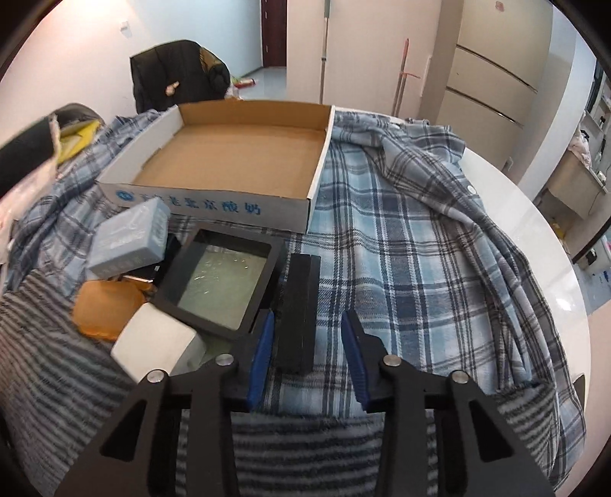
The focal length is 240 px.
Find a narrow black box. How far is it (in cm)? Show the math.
Position in the image: (298, 306)
Edge pixels: (277, 312), (316, 315)
Span in pixels = √((316 - 277)² + (315 - 312)²) = 39 px
Real span ≈ 2.0 cm
Distance = focal length · real span / span in pixels = 240 · 2.0 / 39 = 12.3 cm
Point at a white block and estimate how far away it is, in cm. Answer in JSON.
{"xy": [153, 344], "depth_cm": 10.5}
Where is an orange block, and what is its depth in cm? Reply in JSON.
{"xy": [105, 306], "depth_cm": 11.4}
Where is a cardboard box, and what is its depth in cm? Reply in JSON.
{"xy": [214, 199], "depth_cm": 16.9}
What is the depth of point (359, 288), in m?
0.159
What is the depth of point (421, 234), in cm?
19.6
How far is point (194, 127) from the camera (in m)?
0.292
